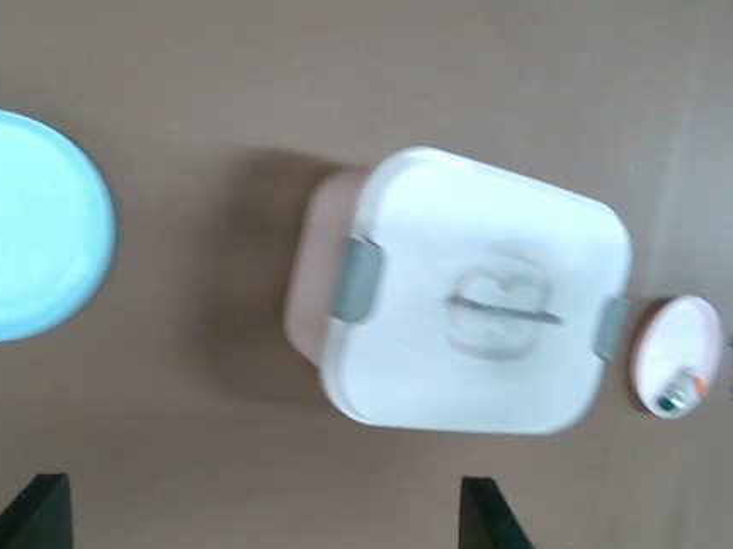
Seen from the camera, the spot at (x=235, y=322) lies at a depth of 64 centimeters.
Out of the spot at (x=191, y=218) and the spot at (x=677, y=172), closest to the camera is the spot at (x=191, y=218).
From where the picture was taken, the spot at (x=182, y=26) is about 56 centimeters away.
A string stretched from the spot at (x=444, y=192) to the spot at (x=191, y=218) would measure 23 centimeters.
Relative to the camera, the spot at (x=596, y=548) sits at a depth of 103 centimeters.
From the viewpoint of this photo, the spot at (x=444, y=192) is 55 centimeters away.
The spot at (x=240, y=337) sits 65 centimeters from the camera.
